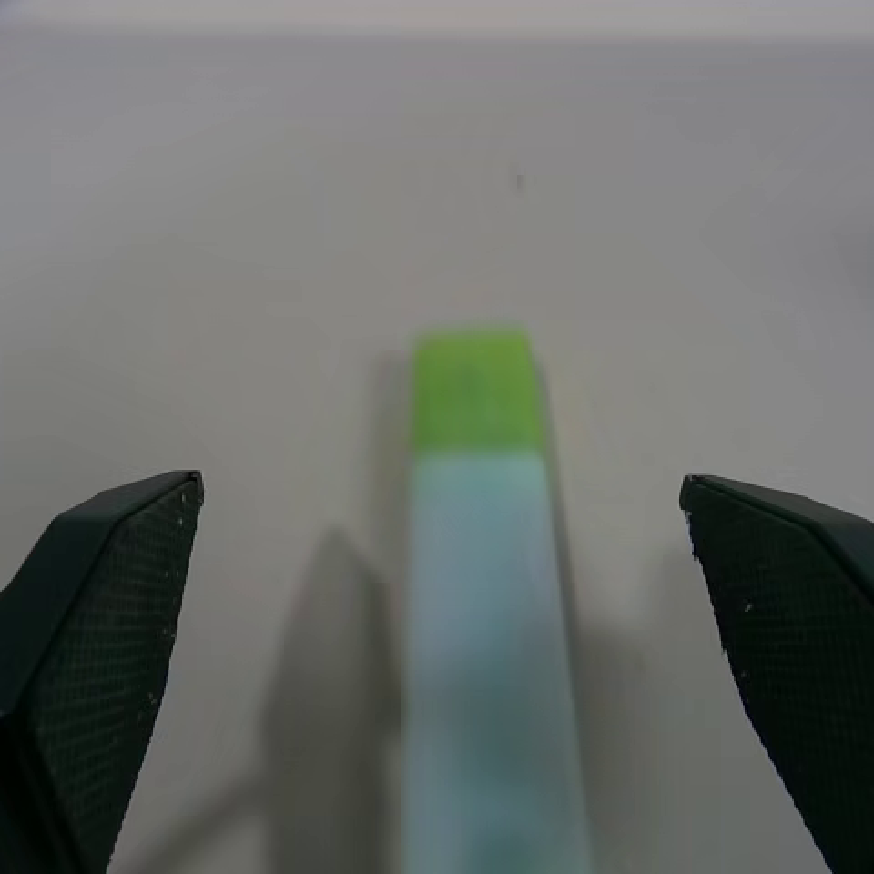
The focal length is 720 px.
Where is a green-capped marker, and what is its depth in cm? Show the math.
Pixel: (481, 619)
Endpoints: (406, 601), (567, 601)
Apparent size = 567 − 406 = 161 px
True size ≈ 2.8 cm
Distance from the camera = focal length × true size / apparent size = 720 × 2.8 / 161 = 12.5 cm
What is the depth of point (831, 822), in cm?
7.0
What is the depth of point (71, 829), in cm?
6.3
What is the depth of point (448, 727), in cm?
11.2
